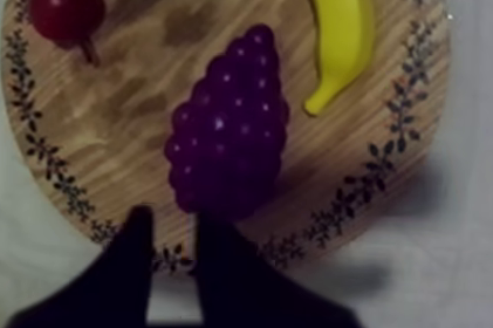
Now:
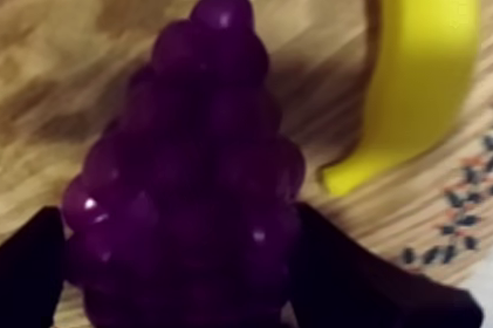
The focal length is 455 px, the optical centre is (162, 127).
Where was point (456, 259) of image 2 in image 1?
[407, 148]
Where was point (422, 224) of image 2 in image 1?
[376, 126]
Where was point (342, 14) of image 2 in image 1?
[298, 12]
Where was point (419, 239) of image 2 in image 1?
[377, 137]
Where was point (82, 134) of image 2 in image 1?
[163, 106]
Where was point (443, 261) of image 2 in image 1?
[399, 151]
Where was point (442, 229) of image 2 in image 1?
[390, 127]
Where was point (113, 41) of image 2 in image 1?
[174, 50]
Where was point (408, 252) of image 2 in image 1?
[372, 147]
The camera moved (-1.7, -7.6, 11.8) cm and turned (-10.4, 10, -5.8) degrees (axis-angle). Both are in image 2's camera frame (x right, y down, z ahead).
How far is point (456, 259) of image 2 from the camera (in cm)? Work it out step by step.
In image 1: (407, 148)
Lens distortion: too large to triangulate
Depth: about 15.3 cm
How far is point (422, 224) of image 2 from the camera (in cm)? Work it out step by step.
In image 1: (376, 126)
Lens distortion: too large to triangulate
Depth: about 15.6 cm
